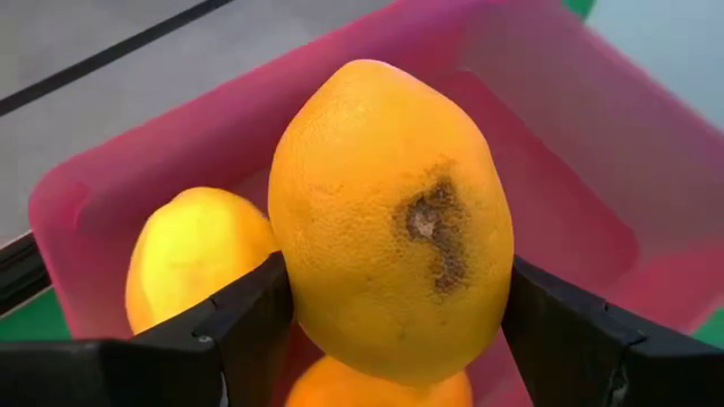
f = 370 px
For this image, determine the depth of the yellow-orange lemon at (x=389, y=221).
81 millimeters

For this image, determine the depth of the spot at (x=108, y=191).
160 millimeters

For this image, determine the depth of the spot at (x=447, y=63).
242 millimeters

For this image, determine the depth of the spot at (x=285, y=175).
90 millimeters

